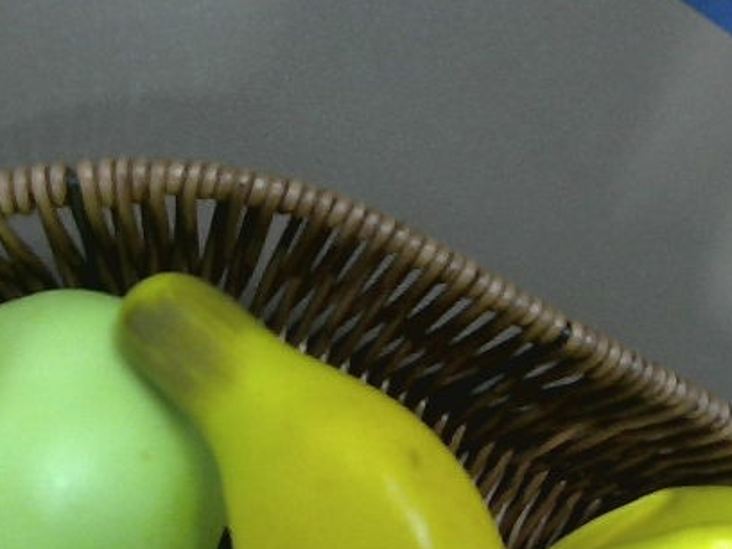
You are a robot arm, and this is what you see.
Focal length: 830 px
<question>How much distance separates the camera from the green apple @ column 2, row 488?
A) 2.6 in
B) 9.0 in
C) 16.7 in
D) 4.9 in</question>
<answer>D) 4.9 in</answer>
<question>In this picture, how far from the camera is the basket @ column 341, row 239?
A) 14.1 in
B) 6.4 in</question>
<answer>B) 6.4 in</answer>
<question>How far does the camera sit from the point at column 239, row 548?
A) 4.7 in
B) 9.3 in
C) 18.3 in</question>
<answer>A) 4.7 in</answer>
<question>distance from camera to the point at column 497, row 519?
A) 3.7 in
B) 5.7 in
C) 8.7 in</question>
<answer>C) 8.7 in</answer>
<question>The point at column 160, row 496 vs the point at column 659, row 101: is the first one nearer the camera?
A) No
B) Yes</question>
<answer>B) Yes</answer>
